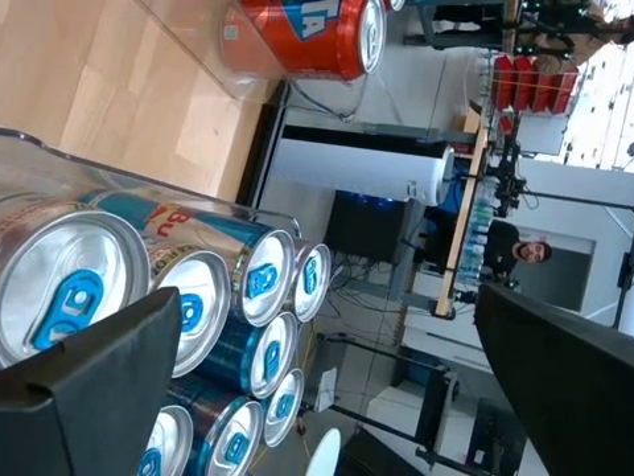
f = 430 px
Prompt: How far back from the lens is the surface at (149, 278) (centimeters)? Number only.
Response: 14.2

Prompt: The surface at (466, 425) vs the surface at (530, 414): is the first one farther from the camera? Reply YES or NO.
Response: YES.

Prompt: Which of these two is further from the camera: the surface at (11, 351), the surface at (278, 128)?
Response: surface at (278, 128)

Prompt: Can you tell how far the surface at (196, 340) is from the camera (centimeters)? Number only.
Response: 17.6

